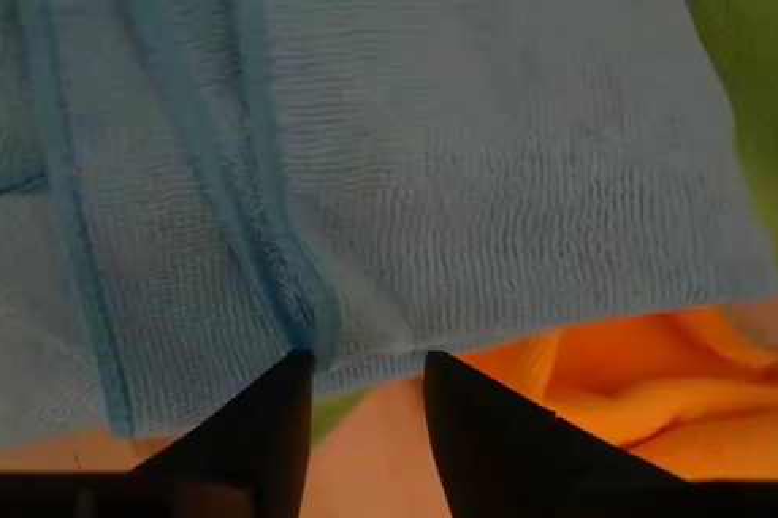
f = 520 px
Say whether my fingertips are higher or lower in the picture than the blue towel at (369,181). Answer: Lower.
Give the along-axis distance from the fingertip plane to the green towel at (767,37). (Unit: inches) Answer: 2.3 in.
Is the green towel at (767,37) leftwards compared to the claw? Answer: No.
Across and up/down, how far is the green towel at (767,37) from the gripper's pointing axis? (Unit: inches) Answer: Right 4.3 in, up 2.9 in.
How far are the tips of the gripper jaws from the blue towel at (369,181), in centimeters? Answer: 4.1 cm.
